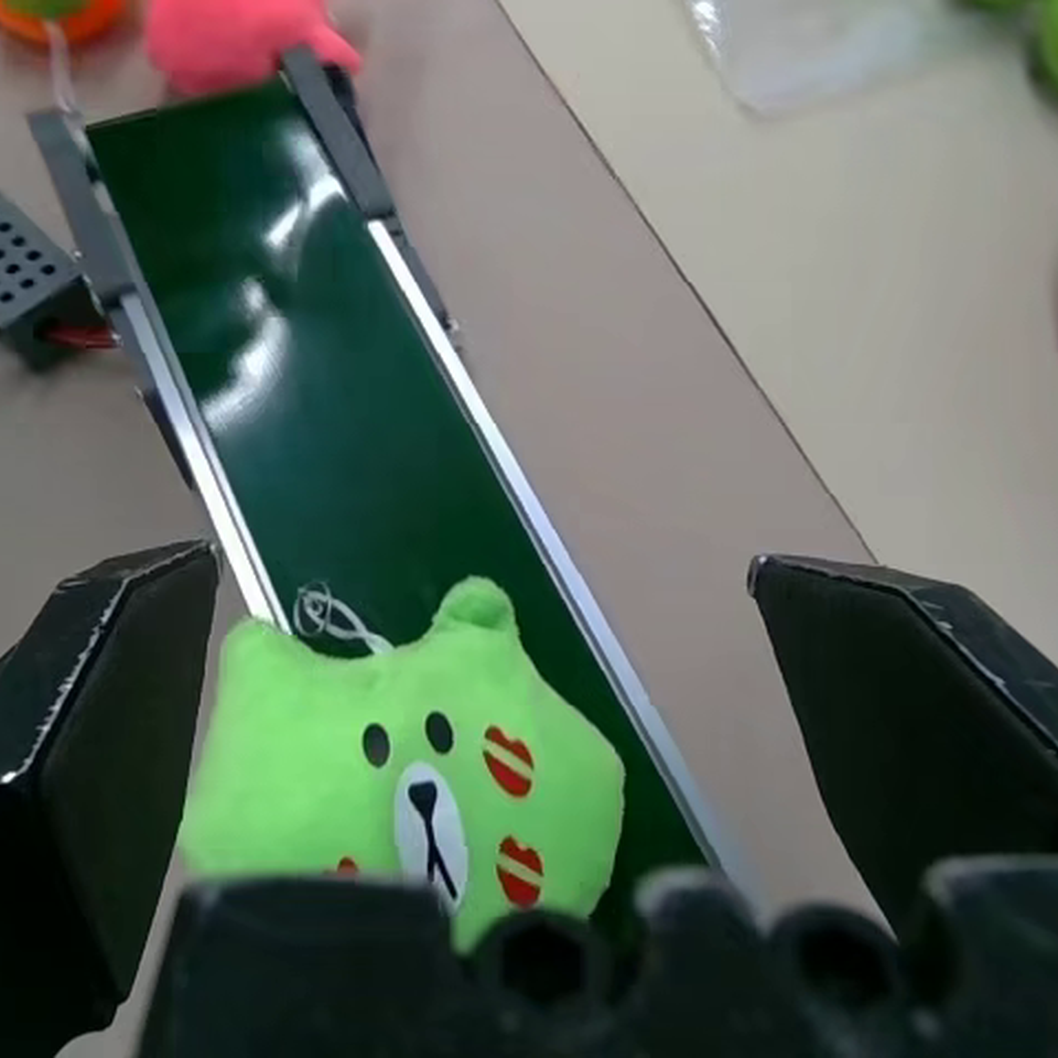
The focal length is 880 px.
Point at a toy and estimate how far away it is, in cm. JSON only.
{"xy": [430, 761], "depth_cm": 18.9}
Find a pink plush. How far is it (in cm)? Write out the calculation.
Location: (214, 45)
Opposite edges: (148, 47), (351, 47)
Span in pixels = 351 − 148 = 203 px
Physical span ≈ 9.2 cm
Depth = focal length × physical span / span in pixels = 880 × 9.2 / 203 = 39.9 cm
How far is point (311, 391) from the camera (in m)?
0.295
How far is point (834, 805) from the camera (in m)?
0.088
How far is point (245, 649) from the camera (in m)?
0.205
